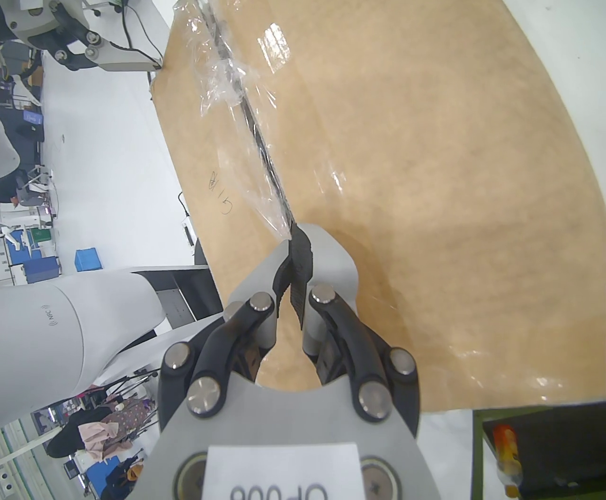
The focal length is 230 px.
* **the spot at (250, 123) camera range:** 0.14 m
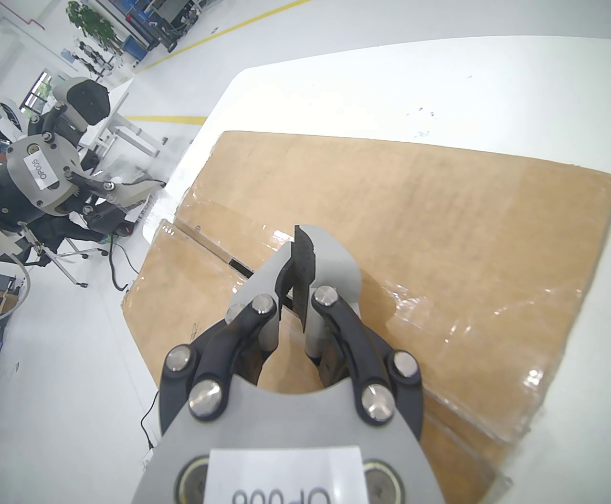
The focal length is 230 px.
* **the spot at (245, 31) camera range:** 2.44 m
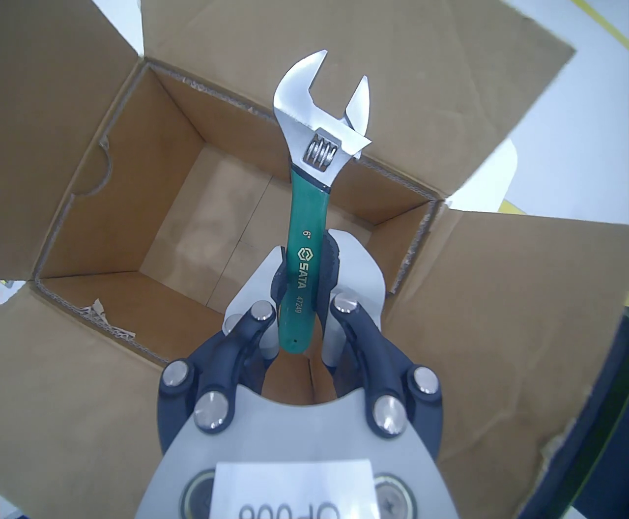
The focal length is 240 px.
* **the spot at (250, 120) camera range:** 0.22 m
